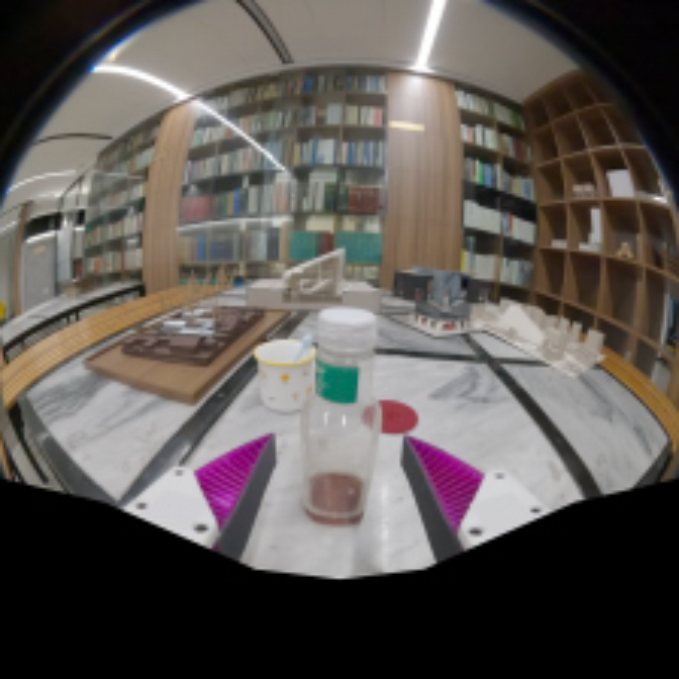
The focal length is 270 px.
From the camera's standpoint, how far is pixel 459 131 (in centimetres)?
182.3

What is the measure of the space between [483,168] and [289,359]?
109.55 inches

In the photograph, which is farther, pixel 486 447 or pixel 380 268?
pixel 380 268

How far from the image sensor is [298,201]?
90.67 inches

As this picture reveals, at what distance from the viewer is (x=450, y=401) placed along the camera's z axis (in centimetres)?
45.0

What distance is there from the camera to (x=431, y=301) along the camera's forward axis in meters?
0.89

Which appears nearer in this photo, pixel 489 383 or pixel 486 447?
pixel 486 447

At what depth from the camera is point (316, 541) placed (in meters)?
0.20

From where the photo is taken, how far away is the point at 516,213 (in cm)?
243.1

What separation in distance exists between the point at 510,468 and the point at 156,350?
2.346 feet

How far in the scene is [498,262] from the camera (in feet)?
7.33

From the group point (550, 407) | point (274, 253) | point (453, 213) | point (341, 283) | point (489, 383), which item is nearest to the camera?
point (550, 407)

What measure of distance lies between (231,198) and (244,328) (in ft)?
7.67

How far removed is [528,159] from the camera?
1765 mm

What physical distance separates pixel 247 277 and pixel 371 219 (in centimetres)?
139.1

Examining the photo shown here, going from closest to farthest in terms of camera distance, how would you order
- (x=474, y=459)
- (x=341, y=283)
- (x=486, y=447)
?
(x=474, y=459)
(x=486, y=447)
(x=341, y=283)

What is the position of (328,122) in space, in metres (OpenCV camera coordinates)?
(-0.110, -2.141, 1.961)

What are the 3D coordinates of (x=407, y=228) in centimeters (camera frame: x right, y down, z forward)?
(61.8, -100.3, 222.2)

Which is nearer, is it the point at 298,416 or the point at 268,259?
the point at 298,416

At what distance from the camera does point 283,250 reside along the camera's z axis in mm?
2481

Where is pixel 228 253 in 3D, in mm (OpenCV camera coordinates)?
(-1180, -910, 2542)

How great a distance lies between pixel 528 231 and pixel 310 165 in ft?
7.70

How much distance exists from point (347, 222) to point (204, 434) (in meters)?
2.38
